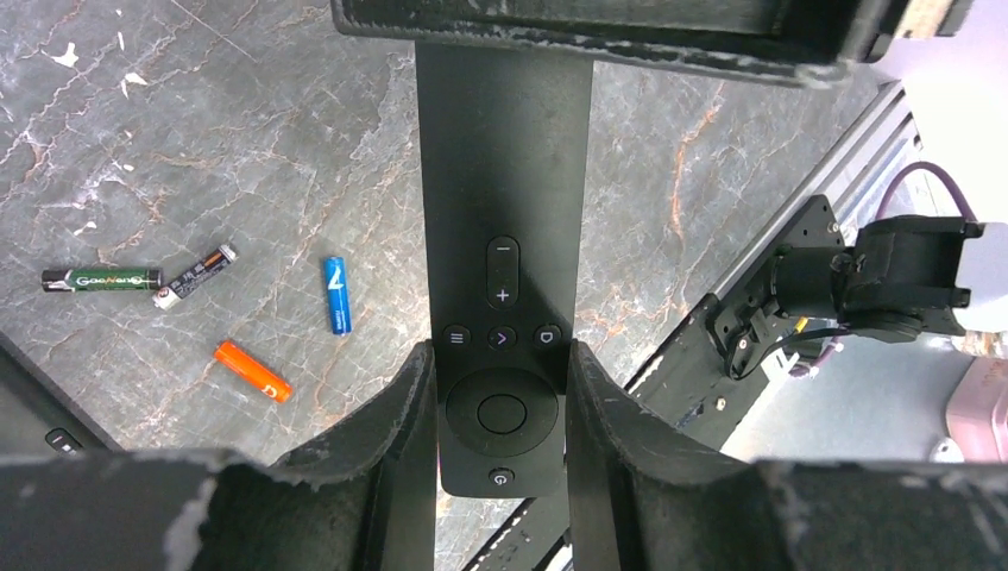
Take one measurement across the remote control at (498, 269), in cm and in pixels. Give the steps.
True size ≈ 3.7 cm
Endpoints: (428, 269), (577, 271)
Apparent size = √((577 − 428)² + (271 − 269)²) = 149 px
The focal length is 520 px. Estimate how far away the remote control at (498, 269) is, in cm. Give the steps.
Depth = focal length × true size ÷ apparent size = 520 × 3.7 ÷ 149 = 12.9 cm
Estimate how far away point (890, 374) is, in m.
0.589
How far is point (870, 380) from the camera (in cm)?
56.8
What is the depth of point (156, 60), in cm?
24.6
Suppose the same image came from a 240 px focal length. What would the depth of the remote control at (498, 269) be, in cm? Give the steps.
Depth = focal length × true size ÷ apparent size = 240 × 3.7 ÷ 149 = 6.0 cm
